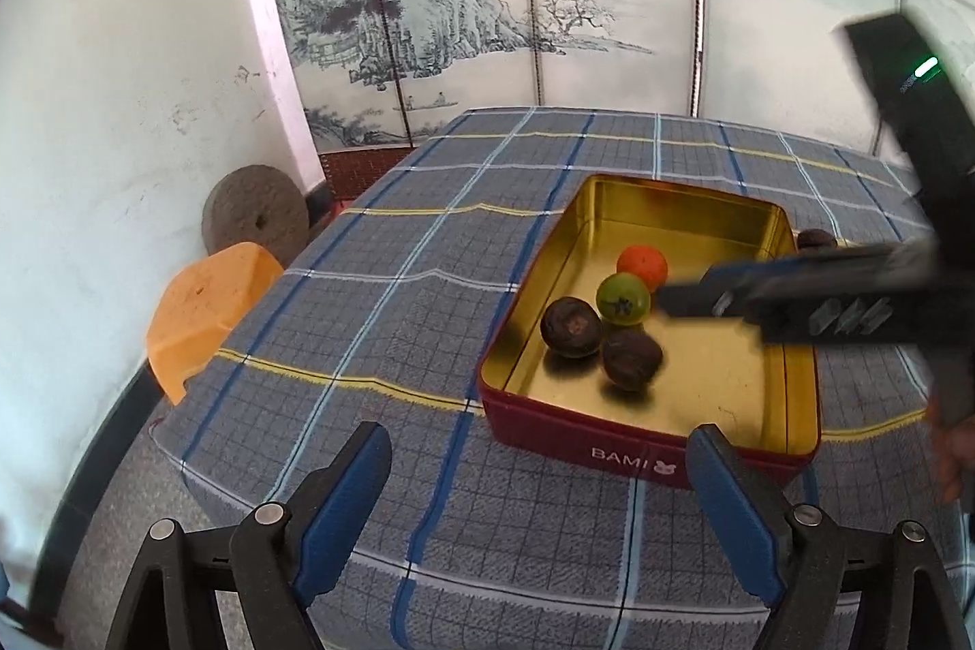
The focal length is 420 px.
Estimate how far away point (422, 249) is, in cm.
37.2
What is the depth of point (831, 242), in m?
0.304
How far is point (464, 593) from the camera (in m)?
0.166
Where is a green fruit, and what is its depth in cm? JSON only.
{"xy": [623, 300], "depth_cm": 26.5}
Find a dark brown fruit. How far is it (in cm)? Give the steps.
Pixel: (570, 328)
Edge pixels: (542, 316), (601, 340)
Span in pixels = √((601 - 542)² + (340 - 316)²) = 64 px
True span ≈ 4.0 cm
Distance from the camera = focal length × true span / span in pixels = 420 × 4.0 / 64 = 26.2 cm
